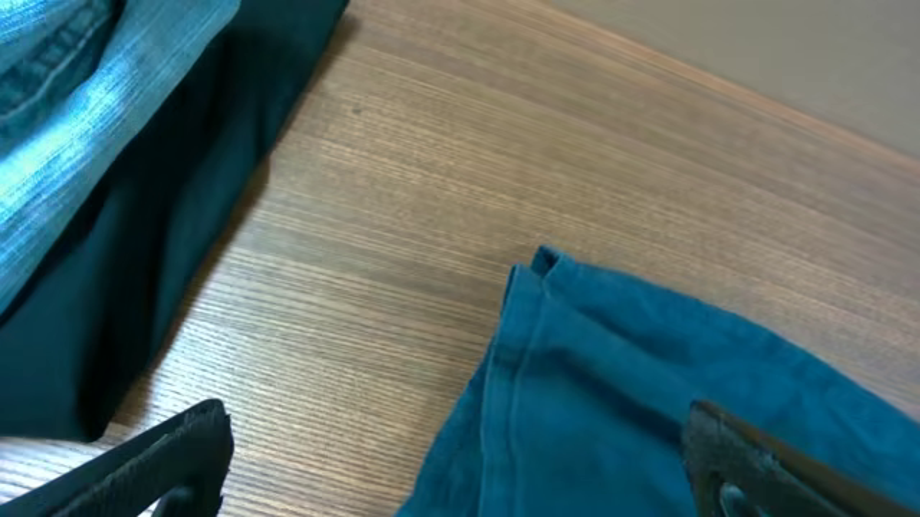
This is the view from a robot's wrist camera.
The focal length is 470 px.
Prompt: How far should the hand move laterally to line up with the blue garment located at (x=52, y=170)? Tell me briefly.
Response: Something like 13.1 centimetres to the left.

Prompt: how far left or right do the fingers have to go to be in line with the blue cloth located at (x=557, y=445)
Tell me briefly.
Response: For the blue cloth located at (x=557, y=445): 4.1 centimetres to the right.

Prompt: Distance between end-effector fingertips and the black garment located at (x=88, y=318)? Tell me briefly.
Response: The fingertips are 13.4 centimetres from the black garment located at (x=88, y=318).

Prompt: Along the line the hand is pointing, how far ahead of the fingertips does the blue garment located at (x=52, y=170) lie? Tell me briefly.
Response: Around 7.6 centimetres forward.

Prompt: gripper pushed 4 centimetres where it points... still short of the blue cloth located at (x=557, y=445)? (Y/N)
Response: Y

